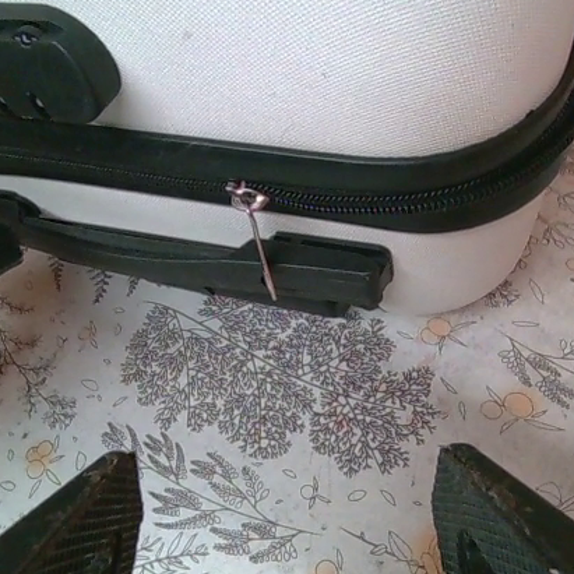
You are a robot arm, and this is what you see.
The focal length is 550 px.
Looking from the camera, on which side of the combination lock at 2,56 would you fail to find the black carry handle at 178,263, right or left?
Left
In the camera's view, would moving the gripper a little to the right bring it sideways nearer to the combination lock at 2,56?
No
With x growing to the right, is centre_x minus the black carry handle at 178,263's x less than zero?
No
